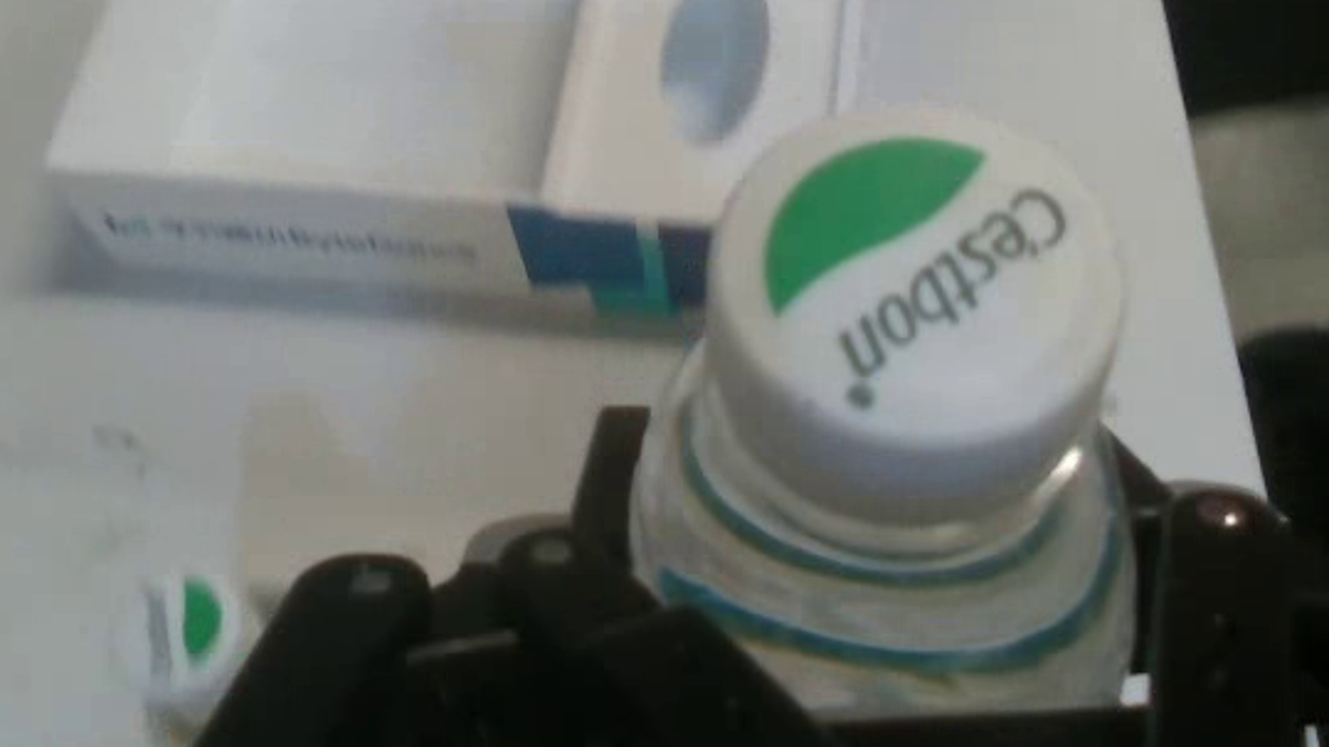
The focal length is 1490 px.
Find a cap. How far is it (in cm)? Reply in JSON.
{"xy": [178, 637], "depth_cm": 35.6}
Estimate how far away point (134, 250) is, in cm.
61.9
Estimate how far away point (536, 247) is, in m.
0.56
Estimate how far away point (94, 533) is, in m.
0.57
